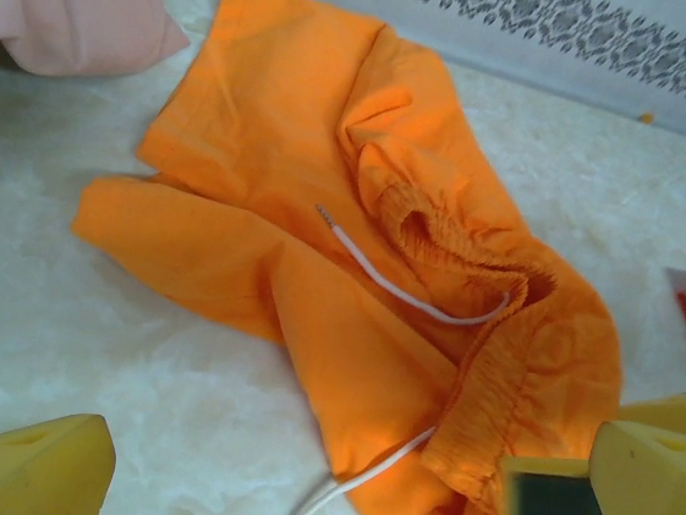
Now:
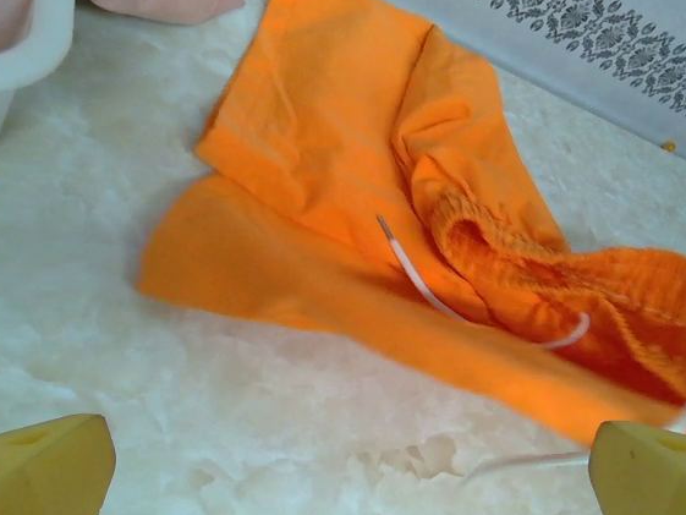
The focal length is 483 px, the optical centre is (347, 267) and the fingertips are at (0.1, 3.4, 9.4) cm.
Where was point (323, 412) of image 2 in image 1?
[300, 435]
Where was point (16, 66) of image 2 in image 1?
out of view
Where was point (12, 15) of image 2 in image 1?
out of view
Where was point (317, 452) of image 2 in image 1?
[297, 476]
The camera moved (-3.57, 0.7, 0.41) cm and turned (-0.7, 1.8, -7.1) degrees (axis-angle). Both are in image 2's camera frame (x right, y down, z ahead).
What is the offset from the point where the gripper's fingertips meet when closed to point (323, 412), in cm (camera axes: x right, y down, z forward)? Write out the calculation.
Match in image 1: (300, 435)
Lens distortion: small
With the camera's turn undone = (300, 435) rotated by (0.7, -1.8, 7.1) degrees = (265, 421)
Shift in x = 265 - 323 = -58 px
Pixels from centre = 265 - 347 = -82 px
Depth = (focal length * move right - pixels from centre * move ahead) / shift = (483 * (-3.57) - (-82) * 0.41) / (-58) = (-1724.31 - (-33.62)) / (-58) = -1690.69 / (-58) = 29.1 cm
Right of the camera = (x - centre x) * depth / focal length = (323 - 347) * 29.1 / 483 = -1.4 cm
Down from the camera = (y - centre y) * depth / focal length = (412 - 267) * 29.1 / 483 = 8.7 cm
Offset = (right, down, depth) - fingertips = (-1.4, 8.7, 29.1) - (0.1, 3.4, 9.4) = (-1.5, 5.3, 19.7) cm
Between the fingers? no
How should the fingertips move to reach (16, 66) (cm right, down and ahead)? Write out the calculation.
Match in image 1: out of view, so can't triangulate
Depth: about 17.7 cm
Right of the camera: about -12.3 cm
Down from the camera: about -7.5 cm
Offset = (right, down, depth) - fingertips = (-12.3, -7.5, 17.7) - (0.1, 3.4, 9.4) = (-12.4, -10.9, 8.3) cm
Between the fingers? no
